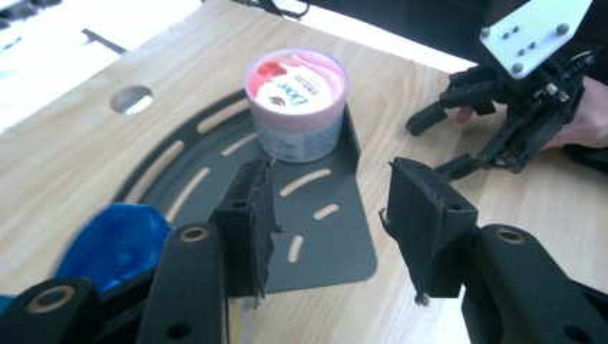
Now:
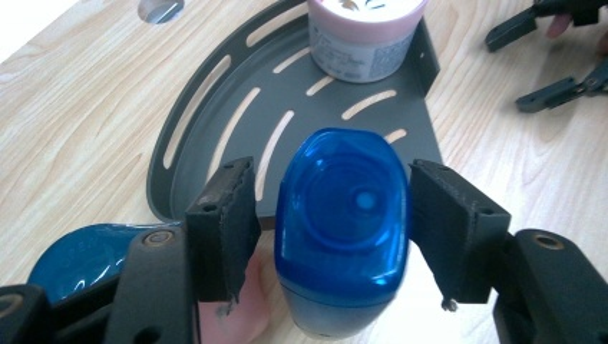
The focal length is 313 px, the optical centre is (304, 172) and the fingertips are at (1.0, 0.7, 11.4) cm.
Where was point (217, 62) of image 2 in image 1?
[168, 146]
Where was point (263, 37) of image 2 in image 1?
[213, 126]
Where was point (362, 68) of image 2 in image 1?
[296, 150]
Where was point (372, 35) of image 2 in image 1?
[299, 124]
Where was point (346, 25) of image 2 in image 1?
[276, 117]
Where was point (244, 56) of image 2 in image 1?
[196, 141]
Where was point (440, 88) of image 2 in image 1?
[370, 166]
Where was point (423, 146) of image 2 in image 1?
[353, 220]
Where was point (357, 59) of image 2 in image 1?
[290, 143]
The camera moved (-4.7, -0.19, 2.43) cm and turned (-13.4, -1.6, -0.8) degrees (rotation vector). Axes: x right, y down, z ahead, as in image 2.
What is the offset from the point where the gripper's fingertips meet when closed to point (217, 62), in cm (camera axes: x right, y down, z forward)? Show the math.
Same point in image 1: (168, 146)
Lens distortion: small
With the camera's turn undone = (168, 146) rotated by (13.4, 1.6, 0.8) degrees = (173, 68)
Disparity in x = 173 - 217 = -44 px
Pixels from centre = 173 - 304 = -131 px
Depth = (focal length * move right - pixels from centre * move ahead) / disparity = (313 * (-4.7) - (-131) * 2.43) / (-44) = (-1471.1 - (-318.33)) / (-44) = -1152.77 / (-44) = 26.2 cm
Right of the camera = (x - centre x) * depth / focal length = (217 - 304) * 26.2 / 313 = -7.3 cm
Down from the camera = (y - centre y) * depth / focal length = (62 - 172) * 26.2 / 313 = -9.2 cm
Offset = (right, down, depth) - fingertips = (-7.3, -9.2, 26.2) - (1.0, 0.7, 11.4) = (-8.3, -9.9, 14.8) cm
Between the fingers? no
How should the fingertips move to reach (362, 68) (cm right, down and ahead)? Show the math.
Same point in image 1: (296, 150)
Lens distortion: small
With the camera's turn undone = (296, 150) rotated by (13.4, 1.6, 0.8) degrees = (305, 74)
Disparity in x = 305 - 362 = -57 px
Pixels from centre = 305 - 304 = 1 px
Depth = (focal length * move right - pixels from centre * move ahead) / disparity = (313 * (-4.7) - 1 * 2.43) / (-57) = (-1471.1 - 2.43) / (-57) = -1473.53 / (-57) = 25.9 cm
Right of the camera = (x - centre x) * depth / focal length = (362 - 304) * 25.9 / 313 = 4.8 cm
Down from the camera = (y - centre y) * depth / focal length = (68 - 172) * 25.9 / 313 = -8.6 cm
Offset = (right, down, depth) - fingertips = (4.8, -8.6, 25.9) - (1.0, 0.7, 11.4) = (3.8, -9.3, 14.5) cm
Between the fingers? no
